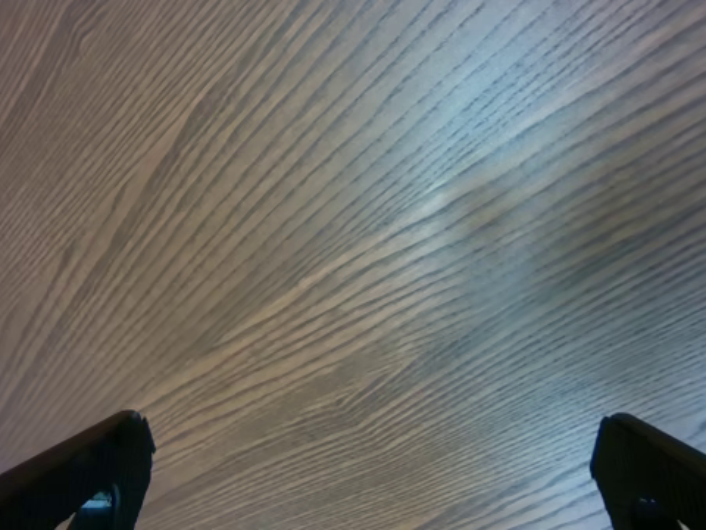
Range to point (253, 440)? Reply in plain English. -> Depth: 333 mm.
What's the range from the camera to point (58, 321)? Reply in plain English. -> Its depth is about 378 mm.
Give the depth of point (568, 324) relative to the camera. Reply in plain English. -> The camera is 233 mm from point (568, 324).
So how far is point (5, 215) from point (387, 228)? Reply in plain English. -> The distance is about 305 mm.
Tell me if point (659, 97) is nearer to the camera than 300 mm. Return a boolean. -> true
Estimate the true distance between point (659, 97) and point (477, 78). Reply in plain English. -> Approximately 78 mm.
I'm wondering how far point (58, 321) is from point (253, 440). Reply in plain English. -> About 184 mm.
